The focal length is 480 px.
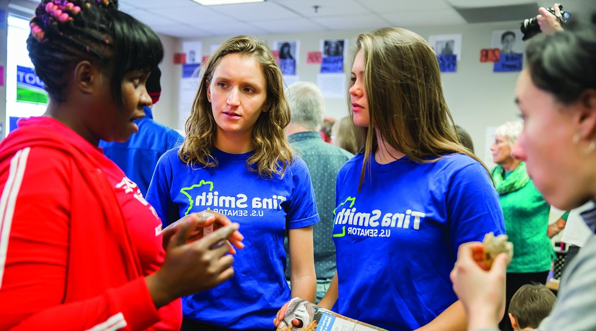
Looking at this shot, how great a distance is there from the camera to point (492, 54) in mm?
5305

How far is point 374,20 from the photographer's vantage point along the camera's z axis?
5.29 meters

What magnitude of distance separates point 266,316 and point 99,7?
0.97 meters

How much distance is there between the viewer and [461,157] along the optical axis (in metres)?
1.22

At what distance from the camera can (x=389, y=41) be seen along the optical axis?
4.16 ft

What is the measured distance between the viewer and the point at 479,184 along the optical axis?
3.76ft

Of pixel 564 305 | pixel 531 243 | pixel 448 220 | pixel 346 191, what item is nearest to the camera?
pixel 564 305

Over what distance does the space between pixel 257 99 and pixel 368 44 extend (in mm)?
486

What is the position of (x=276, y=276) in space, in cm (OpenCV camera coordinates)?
(-7, 35, 151)

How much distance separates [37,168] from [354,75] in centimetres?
87

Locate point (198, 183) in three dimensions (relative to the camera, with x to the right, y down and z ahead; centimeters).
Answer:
(-31, 6, 152)

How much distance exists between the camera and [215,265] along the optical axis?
2.86ft

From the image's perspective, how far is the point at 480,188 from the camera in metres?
1.14

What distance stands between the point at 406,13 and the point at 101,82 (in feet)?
14.9

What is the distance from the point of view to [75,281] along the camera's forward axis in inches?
32.2

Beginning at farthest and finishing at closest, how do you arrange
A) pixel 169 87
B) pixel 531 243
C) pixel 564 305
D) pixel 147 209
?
pixel 169 87 → pixel 531 243 → pixel 147 209 → pixel 564 305

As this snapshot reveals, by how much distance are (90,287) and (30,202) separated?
178 mm

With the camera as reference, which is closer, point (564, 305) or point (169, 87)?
point (564, 305)

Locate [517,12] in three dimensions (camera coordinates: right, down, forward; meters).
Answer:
(2.12, -1.48, 4.65)

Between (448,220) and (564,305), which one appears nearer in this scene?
(564,305)

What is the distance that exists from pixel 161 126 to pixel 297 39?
4.18 m

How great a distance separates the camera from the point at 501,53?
5250 millimetres
